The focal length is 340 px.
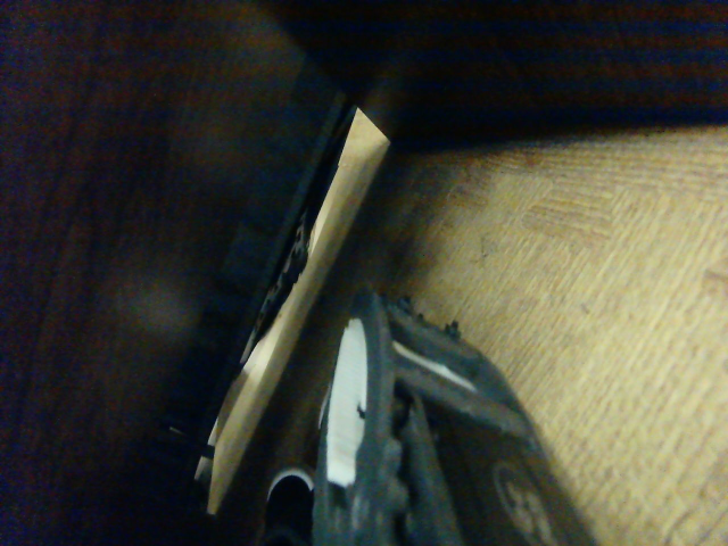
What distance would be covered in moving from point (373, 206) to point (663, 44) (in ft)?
0.654

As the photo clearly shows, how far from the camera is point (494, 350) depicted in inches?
4.47

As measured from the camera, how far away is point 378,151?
316 millimetres

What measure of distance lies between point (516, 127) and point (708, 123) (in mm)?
68

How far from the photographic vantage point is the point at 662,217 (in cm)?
8.5

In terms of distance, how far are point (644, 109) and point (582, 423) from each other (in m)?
0.086

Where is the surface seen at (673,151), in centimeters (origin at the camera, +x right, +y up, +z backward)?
(8.6, 2.4, -8.9)

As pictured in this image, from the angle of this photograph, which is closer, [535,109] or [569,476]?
[569,476]

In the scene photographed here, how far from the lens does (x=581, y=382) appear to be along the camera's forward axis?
0.283 ft

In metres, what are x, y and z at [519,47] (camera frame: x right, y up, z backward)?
(0.055, 0.062, -0.108)

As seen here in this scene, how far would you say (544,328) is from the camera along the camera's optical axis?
10.1 cm

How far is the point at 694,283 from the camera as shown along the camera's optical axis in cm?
7.4

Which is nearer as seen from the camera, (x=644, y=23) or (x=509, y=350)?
(x=644, y=23)

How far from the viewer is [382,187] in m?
0.269

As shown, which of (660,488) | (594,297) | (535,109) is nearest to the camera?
(660,488)

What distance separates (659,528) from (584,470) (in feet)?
0.054

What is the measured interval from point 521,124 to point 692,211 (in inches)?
3.02

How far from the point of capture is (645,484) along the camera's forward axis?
2.67 inches

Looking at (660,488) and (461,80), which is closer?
(660,488)

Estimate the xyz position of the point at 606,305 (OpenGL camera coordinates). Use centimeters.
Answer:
(6.8, -1.6, -8.8)

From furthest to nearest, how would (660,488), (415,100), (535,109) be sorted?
(415,100)
(535,109)
(660,488)

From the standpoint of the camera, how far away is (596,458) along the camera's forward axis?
3.04 inches
